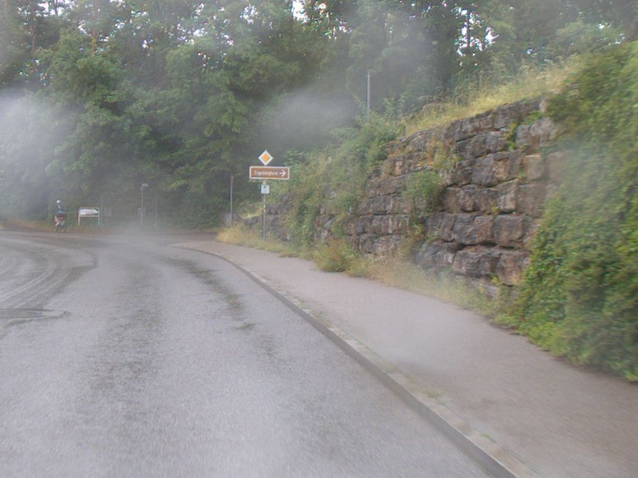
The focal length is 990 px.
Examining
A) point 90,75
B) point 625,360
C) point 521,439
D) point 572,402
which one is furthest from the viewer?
point 90,75

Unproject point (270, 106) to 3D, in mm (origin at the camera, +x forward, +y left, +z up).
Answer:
(54192, 2660, 6907)

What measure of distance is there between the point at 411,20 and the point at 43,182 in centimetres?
2470

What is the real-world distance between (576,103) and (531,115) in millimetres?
2575

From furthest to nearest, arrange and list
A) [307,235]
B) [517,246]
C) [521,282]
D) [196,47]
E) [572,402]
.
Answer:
[196,47] → [307,235] → [517,246] → [521,282] → [572,402]

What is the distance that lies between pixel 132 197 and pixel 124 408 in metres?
50.0

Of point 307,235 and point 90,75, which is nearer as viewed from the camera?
point 307,235

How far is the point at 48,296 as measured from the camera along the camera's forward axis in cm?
1757

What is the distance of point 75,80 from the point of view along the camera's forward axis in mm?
59980

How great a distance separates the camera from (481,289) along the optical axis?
14.4 meters

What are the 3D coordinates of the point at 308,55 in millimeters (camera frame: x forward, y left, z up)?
(57585, 604, 10190)

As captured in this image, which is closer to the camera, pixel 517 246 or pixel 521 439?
pixel 521 439

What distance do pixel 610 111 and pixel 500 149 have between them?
16.2 feet

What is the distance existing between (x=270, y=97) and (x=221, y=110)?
3079 mm

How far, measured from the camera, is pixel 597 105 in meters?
12.0

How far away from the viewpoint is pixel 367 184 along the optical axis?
1027 inches

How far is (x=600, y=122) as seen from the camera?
38.2 ft

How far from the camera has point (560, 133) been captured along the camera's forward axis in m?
13.0

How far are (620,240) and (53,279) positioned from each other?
48.3 feet

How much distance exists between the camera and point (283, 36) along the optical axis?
56.6 meters

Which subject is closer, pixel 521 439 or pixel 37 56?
pixel 521 439

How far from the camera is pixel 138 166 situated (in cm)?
5642

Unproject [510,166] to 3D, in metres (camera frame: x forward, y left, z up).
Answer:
(15.69, -2.95, 1.07)
